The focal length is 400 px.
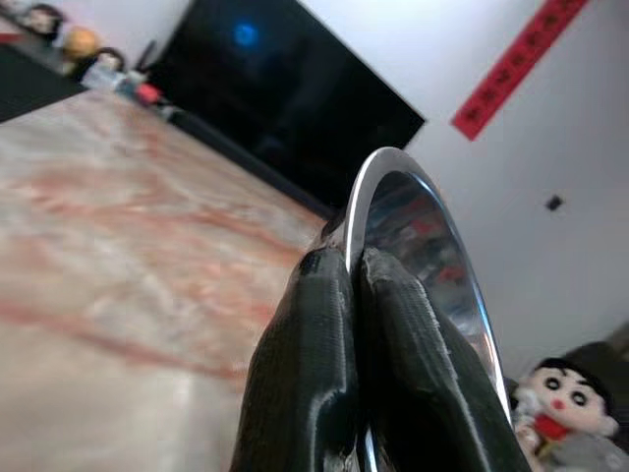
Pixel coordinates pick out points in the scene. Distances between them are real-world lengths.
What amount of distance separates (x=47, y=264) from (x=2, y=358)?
10.2cm

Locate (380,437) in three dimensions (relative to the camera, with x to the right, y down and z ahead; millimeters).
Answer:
(10, 33, 64)

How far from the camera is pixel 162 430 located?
248 millimetres

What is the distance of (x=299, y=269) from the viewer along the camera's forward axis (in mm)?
82

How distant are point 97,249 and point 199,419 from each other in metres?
0.190

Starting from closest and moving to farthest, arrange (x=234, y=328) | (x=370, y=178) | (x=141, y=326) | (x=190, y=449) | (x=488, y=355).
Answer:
(x=370, y=178)
(x=488, y=355)
(x=190, y=449)
(x=141, y=326)
(x=234, y=328)

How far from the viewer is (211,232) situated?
550 millimetres

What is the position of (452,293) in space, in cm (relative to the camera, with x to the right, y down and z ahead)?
(7.3, 3.1, 21.3)

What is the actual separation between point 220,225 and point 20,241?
0.296 metres

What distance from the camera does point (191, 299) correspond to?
15.17 inches

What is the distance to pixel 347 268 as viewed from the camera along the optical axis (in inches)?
3.44

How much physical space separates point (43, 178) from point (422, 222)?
1.305ft

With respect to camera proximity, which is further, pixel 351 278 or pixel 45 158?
pixel 45 158

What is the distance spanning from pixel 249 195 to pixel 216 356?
55.2 cm

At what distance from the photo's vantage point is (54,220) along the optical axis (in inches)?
14.17

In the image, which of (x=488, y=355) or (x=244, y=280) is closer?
(x=488, y=355)

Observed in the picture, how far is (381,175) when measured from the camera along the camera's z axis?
144 mm

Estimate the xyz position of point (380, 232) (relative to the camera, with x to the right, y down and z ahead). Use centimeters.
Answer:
(3.0, -0.2, 19.0)

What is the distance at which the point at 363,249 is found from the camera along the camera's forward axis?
99 mm

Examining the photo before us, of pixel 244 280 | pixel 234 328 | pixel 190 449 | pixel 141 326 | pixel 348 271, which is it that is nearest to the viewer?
pixel 348 271

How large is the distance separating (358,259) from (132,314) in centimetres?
28.0

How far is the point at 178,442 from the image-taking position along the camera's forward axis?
247 mm

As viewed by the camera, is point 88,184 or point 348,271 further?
point 88,184
